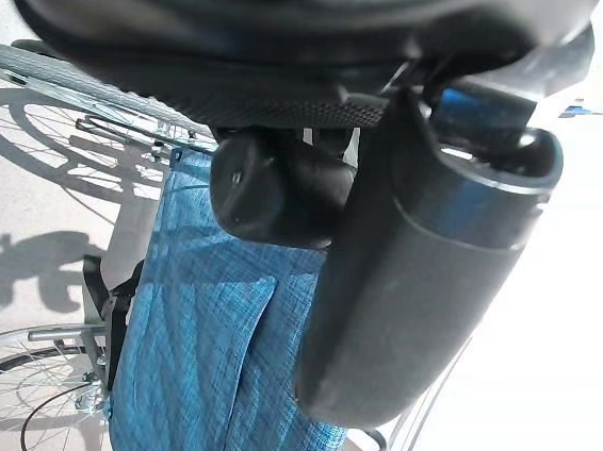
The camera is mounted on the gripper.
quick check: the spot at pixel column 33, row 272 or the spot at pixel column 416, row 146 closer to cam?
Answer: The spot at pixel column 416, row 146.
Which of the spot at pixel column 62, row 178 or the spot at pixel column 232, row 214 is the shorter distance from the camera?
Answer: The spot at pixel column 232, row 214.
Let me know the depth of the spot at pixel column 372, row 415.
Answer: 2.8 in.
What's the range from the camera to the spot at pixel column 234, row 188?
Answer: 3.0 in.
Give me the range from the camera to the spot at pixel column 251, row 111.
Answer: 2.5 in.
